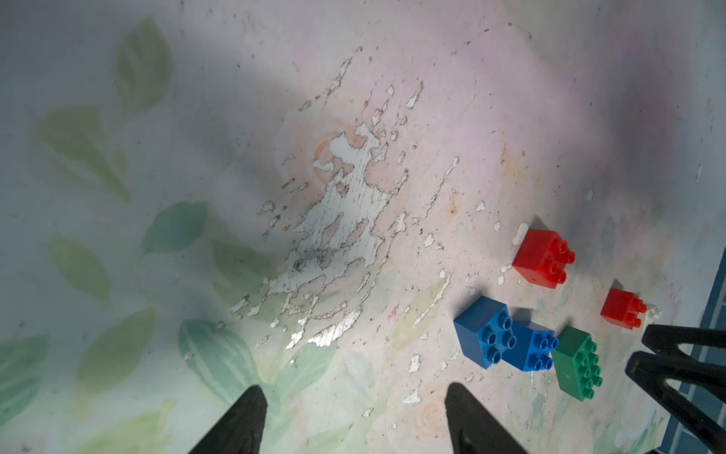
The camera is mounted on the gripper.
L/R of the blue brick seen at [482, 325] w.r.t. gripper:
right
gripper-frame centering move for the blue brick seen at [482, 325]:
8.3 centimeters right / 3.1 centimeters down
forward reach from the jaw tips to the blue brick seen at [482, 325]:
6.2 centimeters
